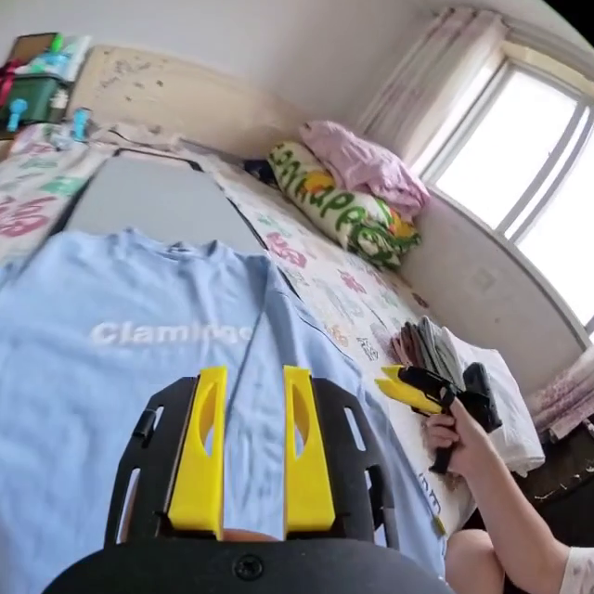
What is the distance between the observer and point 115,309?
361 mm

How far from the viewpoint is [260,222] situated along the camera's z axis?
1112mm

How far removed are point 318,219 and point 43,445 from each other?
1642 millimetres

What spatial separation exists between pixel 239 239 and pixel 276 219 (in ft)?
1.76

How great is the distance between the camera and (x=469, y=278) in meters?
1.56

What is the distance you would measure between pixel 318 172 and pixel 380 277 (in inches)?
32.41

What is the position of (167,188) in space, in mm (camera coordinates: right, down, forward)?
(-481, -451, 921)

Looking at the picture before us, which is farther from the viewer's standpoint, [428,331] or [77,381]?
[428,331]

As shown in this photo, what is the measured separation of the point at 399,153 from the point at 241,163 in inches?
51.41

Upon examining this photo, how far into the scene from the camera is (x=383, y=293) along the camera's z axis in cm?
134.8

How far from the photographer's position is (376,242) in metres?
1.66

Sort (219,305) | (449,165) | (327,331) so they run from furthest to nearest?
(449,165)
(327,331)
(219,305)

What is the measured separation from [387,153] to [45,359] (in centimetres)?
201.9

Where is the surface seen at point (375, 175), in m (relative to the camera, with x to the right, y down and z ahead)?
(0.475, -0.733, 1.492)

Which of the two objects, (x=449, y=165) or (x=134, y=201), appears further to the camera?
(x=449, y=165)

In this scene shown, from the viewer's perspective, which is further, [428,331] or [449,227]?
[449,227]

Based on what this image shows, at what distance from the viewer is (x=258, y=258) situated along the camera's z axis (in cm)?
71.7

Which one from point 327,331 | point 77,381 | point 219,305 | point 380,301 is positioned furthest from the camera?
point 380,301

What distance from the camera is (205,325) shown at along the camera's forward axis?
440 millimetres

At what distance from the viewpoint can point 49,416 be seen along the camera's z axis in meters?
0.19

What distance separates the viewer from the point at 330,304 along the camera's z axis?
82.6 centimetres

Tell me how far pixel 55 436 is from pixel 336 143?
1.96 meters

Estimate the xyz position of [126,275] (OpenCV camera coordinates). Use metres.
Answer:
(-0.321, -0.058, 0.437)
